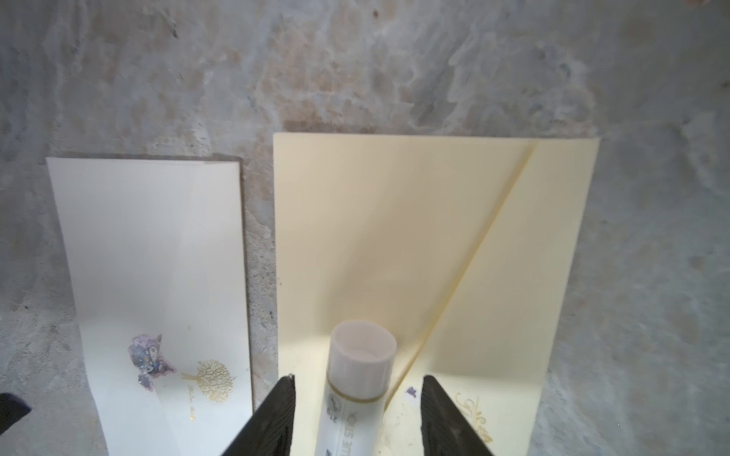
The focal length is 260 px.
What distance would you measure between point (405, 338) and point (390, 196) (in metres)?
0.055

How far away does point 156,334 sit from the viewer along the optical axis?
0.468 feet

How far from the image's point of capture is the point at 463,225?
0.094 meters

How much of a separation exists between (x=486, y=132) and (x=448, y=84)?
0.020 meters

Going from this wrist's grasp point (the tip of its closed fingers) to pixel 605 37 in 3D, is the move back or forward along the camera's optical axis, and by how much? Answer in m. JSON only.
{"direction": "back", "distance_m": 0.017}

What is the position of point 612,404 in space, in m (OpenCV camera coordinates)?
(0.099, 0.056, 0.097)

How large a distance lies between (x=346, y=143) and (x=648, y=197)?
101 mm

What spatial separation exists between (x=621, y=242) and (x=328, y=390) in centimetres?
11.4

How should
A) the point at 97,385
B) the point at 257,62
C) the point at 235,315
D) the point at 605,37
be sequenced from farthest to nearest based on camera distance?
the point at 97,385, the point at 235,315, the point at 257,62, the point at 605,37

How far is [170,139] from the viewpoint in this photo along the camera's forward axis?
11.7cm

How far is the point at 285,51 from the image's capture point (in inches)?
3.87

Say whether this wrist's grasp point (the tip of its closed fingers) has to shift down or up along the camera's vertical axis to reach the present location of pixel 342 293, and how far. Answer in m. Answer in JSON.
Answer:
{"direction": "up", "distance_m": 0.031}

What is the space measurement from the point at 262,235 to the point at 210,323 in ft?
0.179

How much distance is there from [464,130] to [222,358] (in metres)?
0.148

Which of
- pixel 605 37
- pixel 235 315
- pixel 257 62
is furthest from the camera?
pixel 235 315

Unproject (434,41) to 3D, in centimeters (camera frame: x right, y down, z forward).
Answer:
(2.8, -6.5, 8.7)

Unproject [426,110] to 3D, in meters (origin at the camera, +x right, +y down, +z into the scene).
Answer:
(0.027, -0.045, 0.091)

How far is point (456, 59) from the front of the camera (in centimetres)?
8.6

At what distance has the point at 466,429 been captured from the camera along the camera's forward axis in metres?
0.066

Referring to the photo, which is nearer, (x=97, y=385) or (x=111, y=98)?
(x=111, y=98)

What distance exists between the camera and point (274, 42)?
0.099m

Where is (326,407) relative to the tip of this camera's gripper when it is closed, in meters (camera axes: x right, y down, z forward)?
(-0.009, 0.008, 0.005)

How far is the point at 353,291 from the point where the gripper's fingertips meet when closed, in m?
0.035

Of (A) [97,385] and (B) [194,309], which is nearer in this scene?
(B) [194,309]

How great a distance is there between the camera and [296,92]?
0.100 metres

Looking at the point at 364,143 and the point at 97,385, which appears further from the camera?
the point at 97,385

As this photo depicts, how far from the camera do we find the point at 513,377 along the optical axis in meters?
0.102
